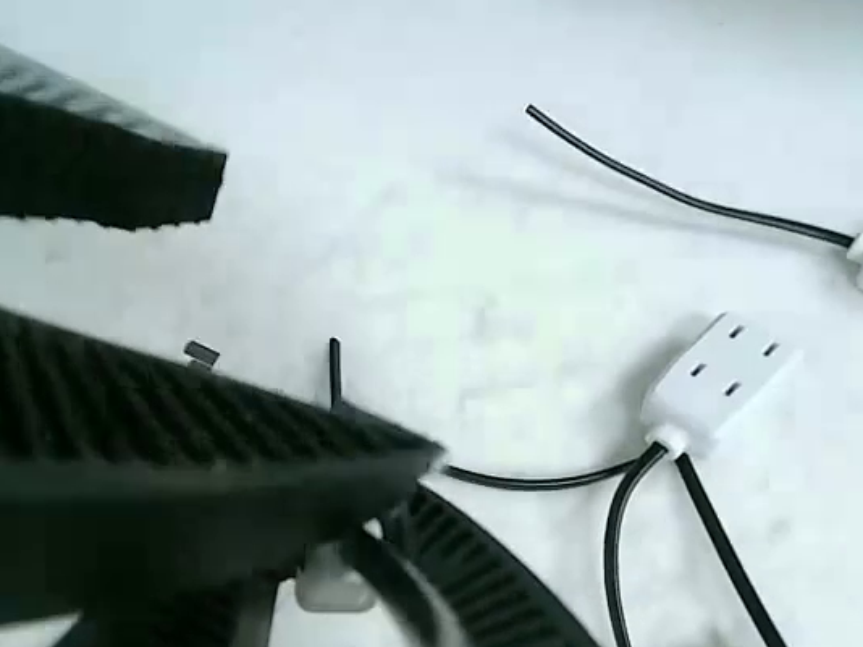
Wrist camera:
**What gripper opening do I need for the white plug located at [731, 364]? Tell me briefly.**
In reality, the white plug located at [731, 364] is 1.0 inches wide.

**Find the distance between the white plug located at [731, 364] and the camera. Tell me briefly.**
The z-distance from the camera to the white plug located at [731, 364] is 9.3 inches.

